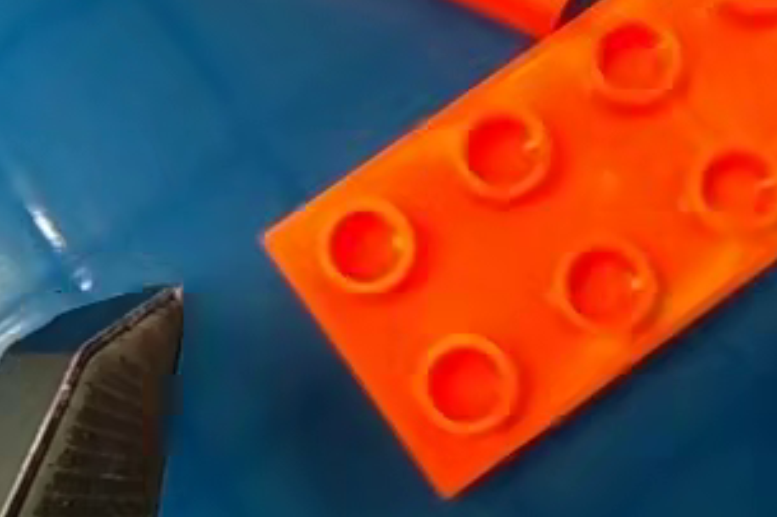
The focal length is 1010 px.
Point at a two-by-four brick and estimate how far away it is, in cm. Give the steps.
Pixel: (612, 189)
Opposite edges: (519, 57), (703, 314)
Span in the image = sqrt((703 - 519)**2 + (314 - 57)**2) = 316 px
True span ~ 2.9 cm
Distance = focal length * true span / span in the image = 1010 * 2.9 / 316 = 9.3 cm
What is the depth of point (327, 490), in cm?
10.0
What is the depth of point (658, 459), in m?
0.10
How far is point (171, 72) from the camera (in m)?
0.11
